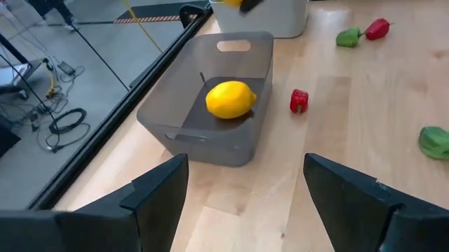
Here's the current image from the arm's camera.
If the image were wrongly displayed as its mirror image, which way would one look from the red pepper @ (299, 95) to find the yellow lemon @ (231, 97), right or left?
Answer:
right
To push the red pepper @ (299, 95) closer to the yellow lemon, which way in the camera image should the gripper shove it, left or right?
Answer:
left
